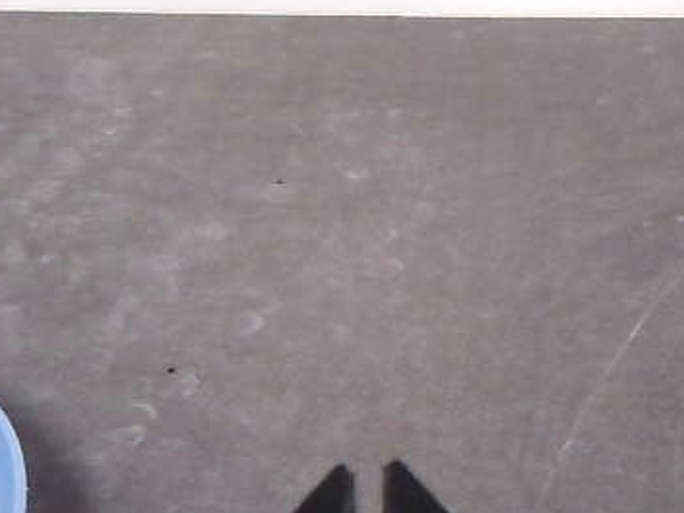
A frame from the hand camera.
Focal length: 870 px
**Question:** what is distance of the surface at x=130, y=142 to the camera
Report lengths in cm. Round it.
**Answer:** Approx. 50 cm

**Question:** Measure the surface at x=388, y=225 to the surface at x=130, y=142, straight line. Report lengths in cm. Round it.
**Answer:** Approx. 17 cm

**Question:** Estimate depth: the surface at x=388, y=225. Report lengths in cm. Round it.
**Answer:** Approx. 42 cm

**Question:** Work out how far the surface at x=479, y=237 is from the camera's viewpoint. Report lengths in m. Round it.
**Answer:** Approx. 0.41 m

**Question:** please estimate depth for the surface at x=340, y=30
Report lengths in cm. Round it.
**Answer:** Approx. 67 cm

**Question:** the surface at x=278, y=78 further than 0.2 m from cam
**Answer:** Yes

